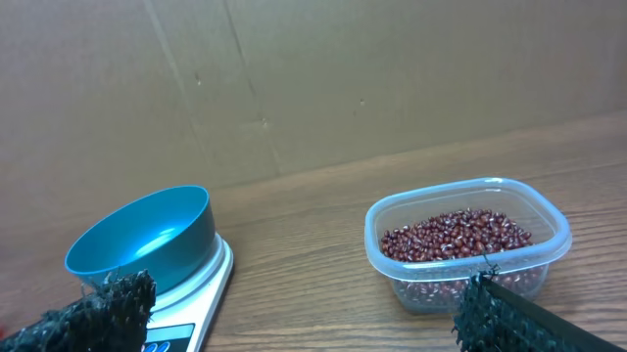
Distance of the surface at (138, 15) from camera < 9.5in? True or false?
false
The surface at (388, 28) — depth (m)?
It's 0.529m away.
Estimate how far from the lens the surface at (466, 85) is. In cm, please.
It's about 55.1cm away.
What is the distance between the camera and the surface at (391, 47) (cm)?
Around 53.9cm.
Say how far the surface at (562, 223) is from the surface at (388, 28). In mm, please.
About 406mm.
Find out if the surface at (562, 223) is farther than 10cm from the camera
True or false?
true
